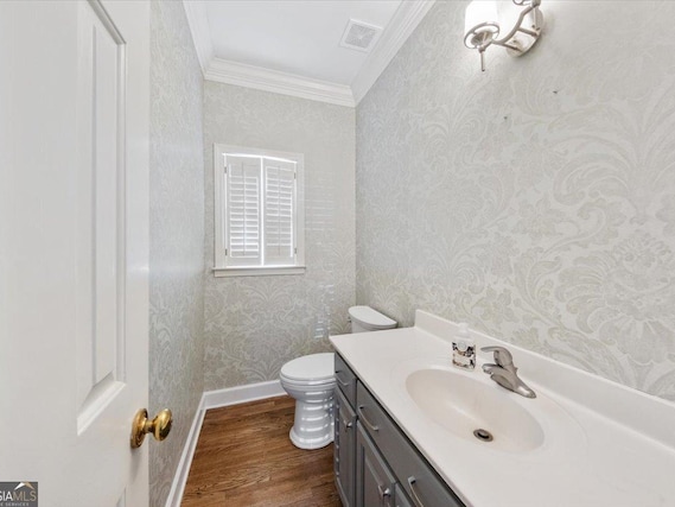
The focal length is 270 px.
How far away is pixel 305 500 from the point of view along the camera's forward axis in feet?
4.21

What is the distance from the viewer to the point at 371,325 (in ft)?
5.47

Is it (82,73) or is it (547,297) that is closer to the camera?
(82,73)

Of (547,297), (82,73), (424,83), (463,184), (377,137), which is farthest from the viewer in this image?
(377,137)

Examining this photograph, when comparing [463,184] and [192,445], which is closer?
[463,184]

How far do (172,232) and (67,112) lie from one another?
965 millimetres

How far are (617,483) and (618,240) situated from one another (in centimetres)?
54

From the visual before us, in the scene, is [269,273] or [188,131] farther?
[269,273]

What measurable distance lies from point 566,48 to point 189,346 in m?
1.99

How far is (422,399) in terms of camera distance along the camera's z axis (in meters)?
0.94

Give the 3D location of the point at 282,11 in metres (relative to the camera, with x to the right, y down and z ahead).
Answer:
(-0.30, -1.33, 1.50)

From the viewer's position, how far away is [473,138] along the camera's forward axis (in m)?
1.10

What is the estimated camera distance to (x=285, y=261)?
7.06 ft

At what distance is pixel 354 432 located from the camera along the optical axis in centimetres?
103

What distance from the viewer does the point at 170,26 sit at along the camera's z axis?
1168mm

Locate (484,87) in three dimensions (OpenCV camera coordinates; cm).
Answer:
(57, -64, 104)

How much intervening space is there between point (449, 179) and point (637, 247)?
2.29 ft

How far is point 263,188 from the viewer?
2.06 metres

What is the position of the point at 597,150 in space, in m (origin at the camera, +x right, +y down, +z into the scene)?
(0.70, -0.28, 0.72)

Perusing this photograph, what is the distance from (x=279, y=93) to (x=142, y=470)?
2.26m

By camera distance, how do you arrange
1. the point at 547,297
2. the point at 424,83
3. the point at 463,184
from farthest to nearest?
the point at 424,83, the point at 463,184, the point at 547,297

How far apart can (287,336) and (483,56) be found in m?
2.04

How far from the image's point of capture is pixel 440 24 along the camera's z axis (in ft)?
4.11
